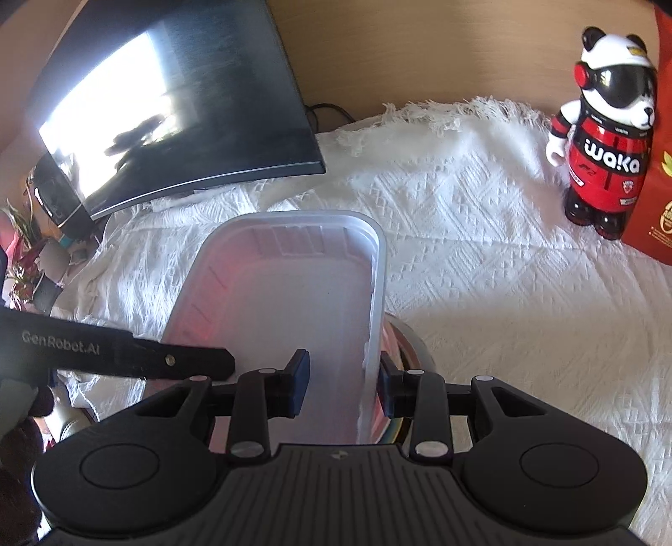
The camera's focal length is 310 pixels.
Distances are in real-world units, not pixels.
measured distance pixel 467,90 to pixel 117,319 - 26.4 inches
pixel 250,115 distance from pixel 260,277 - 10.0 inches
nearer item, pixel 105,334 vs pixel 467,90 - Pixel 105,334
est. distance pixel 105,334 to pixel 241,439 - 3.9 inches
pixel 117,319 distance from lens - 18.3 inches
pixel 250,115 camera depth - 13.3 inches
